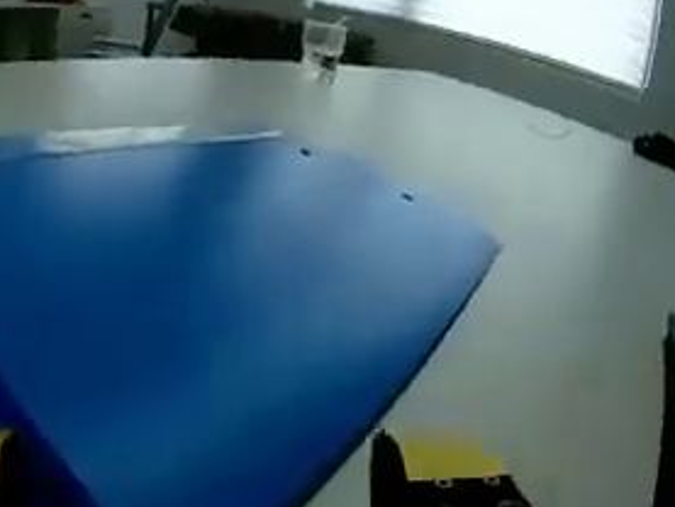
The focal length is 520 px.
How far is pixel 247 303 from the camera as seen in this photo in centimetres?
19.1

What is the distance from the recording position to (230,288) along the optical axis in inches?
7.70

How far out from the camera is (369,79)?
106.3 centimetres

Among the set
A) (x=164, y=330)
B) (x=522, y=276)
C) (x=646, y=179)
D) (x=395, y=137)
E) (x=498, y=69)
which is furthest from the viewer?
(x=498, y=69)

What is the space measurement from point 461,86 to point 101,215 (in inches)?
55.56

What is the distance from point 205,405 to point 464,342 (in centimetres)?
13.4

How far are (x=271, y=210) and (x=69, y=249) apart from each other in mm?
117

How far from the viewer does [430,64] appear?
2.31 meters

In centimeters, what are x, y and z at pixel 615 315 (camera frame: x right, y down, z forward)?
(18.2, 4.3, 29.6)

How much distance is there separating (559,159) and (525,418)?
2.092 ft

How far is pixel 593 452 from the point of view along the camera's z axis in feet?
0.59

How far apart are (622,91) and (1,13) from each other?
11.325 feet

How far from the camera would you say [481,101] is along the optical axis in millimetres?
1206

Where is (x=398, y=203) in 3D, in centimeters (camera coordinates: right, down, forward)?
(4.3, -3.4, 35.8)

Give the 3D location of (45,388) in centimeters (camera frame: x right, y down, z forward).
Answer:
(-7.7, 3.9, 12.0)

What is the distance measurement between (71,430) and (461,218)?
320mm

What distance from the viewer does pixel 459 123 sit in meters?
0.81

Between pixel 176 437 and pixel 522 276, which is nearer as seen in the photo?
pixel 176 437

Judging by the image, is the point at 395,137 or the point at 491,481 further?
the point at 395,137

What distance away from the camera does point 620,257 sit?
1.321 ft

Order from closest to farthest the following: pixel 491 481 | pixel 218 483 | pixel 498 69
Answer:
pixel 491 481
pixel 218 483
pixel 498 69

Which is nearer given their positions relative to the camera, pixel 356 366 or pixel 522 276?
pixel 356 366

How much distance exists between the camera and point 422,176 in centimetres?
46.3
